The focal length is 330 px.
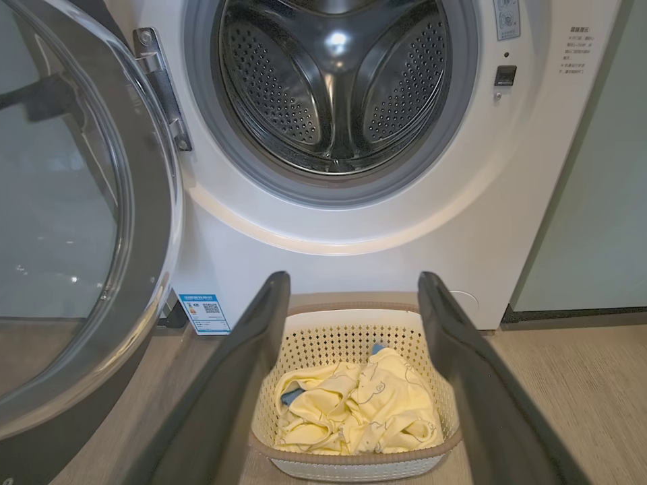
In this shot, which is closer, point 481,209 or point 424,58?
point 424,58

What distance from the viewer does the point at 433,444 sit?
1.284 feet

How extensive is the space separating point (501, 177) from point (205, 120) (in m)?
0.38

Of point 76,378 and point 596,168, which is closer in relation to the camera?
point 76,378

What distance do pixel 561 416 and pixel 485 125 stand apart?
487 mm

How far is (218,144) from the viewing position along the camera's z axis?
1.425 feet

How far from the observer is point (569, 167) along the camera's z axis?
39.4cm

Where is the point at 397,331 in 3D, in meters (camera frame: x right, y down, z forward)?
(0.126, 0.152, 0.553)

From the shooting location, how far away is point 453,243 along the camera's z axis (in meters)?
0.49

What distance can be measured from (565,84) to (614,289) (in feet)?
1.35

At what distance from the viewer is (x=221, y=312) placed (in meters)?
0.64

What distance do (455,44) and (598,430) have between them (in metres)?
0.61

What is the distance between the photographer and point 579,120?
35.6 centimetres

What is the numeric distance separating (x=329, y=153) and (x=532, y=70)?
26.8 cm

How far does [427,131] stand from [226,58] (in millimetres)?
254

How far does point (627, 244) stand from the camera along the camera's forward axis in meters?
0.46

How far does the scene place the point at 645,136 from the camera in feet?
1.17

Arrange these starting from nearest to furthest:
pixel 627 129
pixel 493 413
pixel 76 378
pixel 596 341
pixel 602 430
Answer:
pixel 493 413
pixel 76 378
pixel 627 129
pixel 602 430
pixel 596 341

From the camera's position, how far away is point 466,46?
335 millimetres

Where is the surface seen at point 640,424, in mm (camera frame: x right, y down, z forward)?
(516, 300, 474)

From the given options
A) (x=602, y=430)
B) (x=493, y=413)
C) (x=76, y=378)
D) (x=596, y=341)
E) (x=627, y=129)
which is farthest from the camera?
(x=596, y=341)

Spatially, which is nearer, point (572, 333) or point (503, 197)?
point (503, 197)

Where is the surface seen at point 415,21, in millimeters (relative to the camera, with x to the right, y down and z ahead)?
(101, -244, 347)
